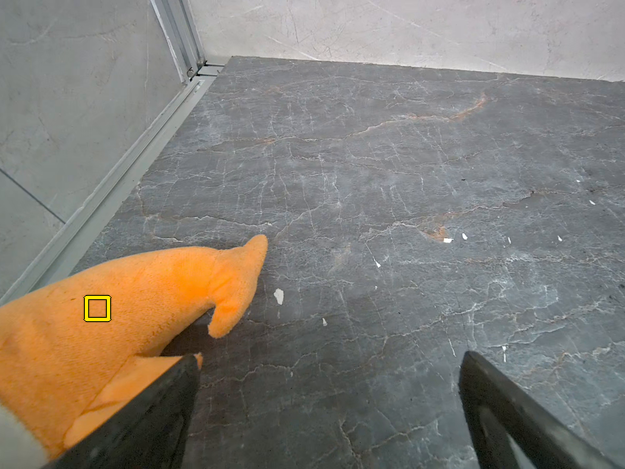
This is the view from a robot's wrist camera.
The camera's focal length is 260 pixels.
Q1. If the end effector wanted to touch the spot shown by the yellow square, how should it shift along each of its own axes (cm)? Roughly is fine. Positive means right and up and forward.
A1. (-10, +0, +3)

